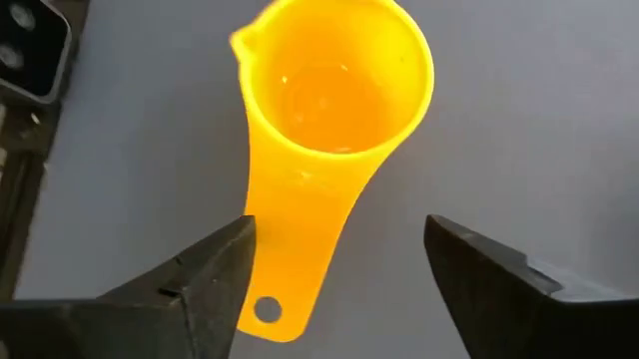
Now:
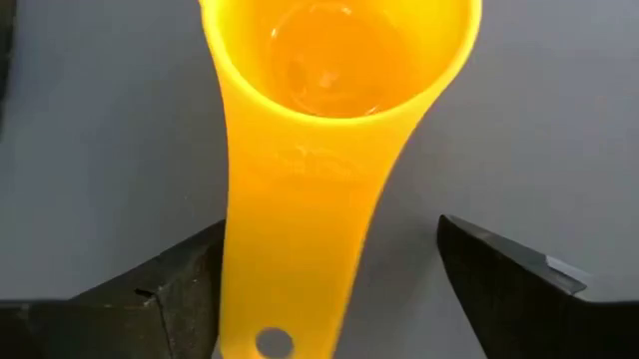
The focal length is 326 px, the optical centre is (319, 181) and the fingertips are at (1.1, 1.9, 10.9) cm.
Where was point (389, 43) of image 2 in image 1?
[374, 97]
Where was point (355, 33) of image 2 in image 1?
[350, 85]
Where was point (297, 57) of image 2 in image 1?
[301, 101]
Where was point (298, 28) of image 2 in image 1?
[305, 78]
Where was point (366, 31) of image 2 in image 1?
[358, 85]
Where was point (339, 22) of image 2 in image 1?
[339, 75]
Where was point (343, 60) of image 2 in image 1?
[339, 103]
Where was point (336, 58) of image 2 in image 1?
[333, 101]
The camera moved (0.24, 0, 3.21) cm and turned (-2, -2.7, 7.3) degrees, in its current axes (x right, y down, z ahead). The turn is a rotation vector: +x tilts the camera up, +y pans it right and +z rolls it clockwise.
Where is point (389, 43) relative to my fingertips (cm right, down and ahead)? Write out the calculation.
In image 1: (374, 97)
Lens distortion: small
Without the rotation = (374, 97) rotated by (2, 2.7, -7.3) degrees = (378, 77)
Parallax in y = 77 − 43 = 34 px
Pixels from centre = 77 − 181 = -104 px
Depth = (focal length × move down − pixels from centre × move ahead) / parallax = (326 × 0 − (-104) × 3.21) / 34 = (0 − (-333.84)) / 34 = 333.84 / 34 = 9.8 cm
Right of the camera = (x − centre x) × depth / focal length = (389 − 319) × 9.8 / 326 = 2.1 cm
Down from the camera = (y − centre y) × depth / focal length = (43 − 181) × 9.8 / 326 = -4.1 cm
Offset = (right, down, depth) − fingertips = (2.1, -4.1, 9.8) − (1.1, 1.9, 10.9) = (1.0, -6.0, -1.1) cm
If I closed now, would that point be between the fingertips? no
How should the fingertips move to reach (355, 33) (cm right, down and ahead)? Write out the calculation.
In image 1: (350, 85)
Lens distortion: small
Without the rotation = (350, 85) rotated by (2, 2.7, -7.3) degrees = (353, 68)
Parallax in y = 68 − 33 = 35 px
Pixels from centre = 68 − 181 = -113 px
Depth = (focal length × move down − pixels from centre × move ahead) / parallax = (326 × 0 − (-113) × 3.21) / 35 = (0 − (-362.73)) / 35 = 362.73 / 35 = 10.4 cm
Right of the camera = (x − centre x) × depth / focal length = (355 − 319) × 10.4 / 326 = 1.1 cm
Down from the camera = (y − centre y) × depth / focal length = (33 − 181) × 10.4 / 326 = -4.7 cm
Offset = (right, down, depth) − fingertips = (1.1, -4.7, 10.4) − (1.1, 1.9, 10.9) = (0.0, -6.6, -0.5) cm
If I closed now, would that point be between the fingertips? no
